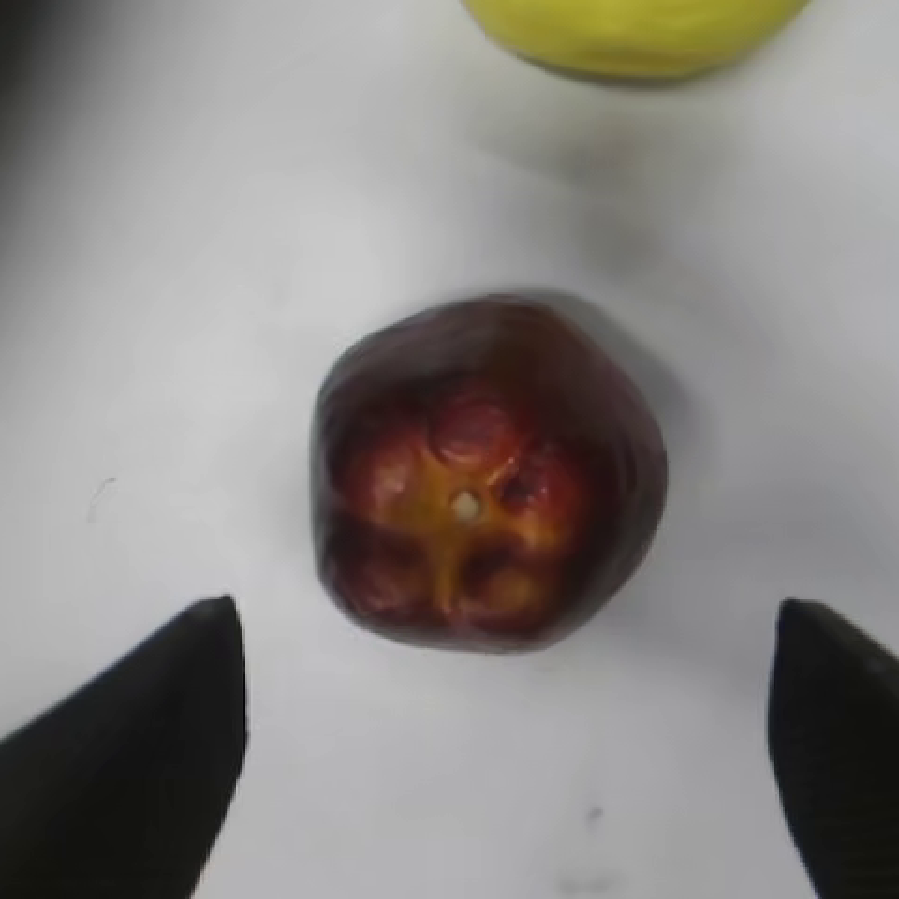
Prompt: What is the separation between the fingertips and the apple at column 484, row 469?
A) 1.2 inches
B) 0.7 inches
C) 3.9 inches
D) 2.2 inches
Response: A

